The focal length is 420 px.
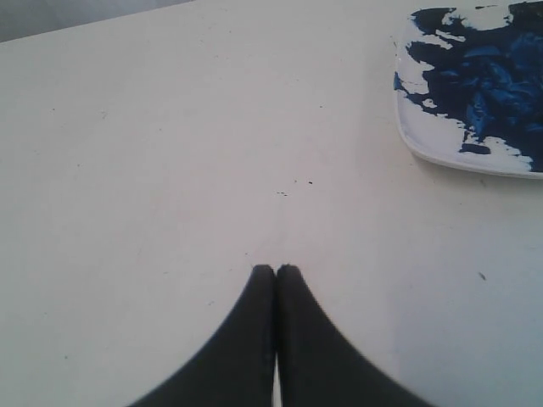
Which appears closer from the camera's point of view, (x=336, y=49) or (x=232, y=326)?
(x=232, y=326)

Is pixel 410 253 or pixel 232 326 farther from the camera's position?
pixel 410 253

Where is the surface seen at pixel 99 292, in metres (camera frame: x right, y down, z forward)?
(-0.116, 0.073, 0.285)

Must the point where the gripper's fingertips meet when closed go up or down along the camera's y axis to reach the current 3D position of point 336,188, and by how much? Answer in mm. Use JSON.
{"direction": "up", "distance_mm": 29}

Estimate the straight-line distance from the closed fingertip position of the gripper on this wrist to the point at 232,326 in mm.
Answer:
37

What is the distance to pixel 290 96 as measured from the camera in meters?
0.408

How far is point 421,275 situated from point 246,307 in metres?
0.183

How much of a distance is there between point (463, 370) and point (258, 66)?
356 millimetres

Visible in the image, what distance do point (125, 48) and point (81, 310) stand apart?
40.0 centimetres

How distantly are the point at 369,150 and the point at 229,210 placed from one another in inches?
4.71

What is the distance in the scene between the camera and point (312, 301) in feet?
0.305

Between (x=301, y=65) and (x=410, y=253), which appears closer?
(x=410, y=253)

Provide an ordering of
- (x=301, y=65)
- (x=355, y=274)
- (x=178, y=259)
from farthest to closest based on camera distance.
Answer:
(x=301, y=65), (x=178, y=259), (x=355, y=274)

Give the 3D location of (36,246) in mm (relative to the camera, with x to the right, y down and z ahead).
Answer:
(-182, 48, 329)

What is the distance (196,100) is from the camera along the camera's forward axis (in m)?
0.439

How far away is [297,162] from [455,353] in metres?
0.177

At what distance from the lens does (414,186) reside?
29.4 cm

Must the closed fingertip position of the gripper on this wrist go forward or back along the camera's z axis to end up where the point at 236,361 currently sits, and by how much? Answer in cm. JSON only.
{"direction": "back", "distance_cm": 4.8}

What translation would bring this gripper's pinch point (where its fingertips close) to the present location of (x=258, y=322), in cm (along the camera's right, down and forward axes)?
(-0.4, -0.4, -3.5)

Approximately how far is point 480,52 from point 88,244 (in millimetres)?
374

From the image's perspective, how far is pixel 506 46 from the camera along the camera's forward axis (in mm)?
384

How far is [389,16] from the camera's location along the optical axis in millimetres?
484

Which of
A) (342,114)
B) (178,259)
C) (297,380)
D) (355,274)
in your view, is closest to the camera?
(297,380)

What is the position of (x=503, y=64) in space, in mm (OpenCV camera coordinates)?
(202, -105, 366)

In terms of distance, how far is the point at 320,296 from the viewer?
24.9 cm

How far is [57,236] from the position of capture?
332 mm

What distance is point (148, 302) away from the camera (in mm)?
271
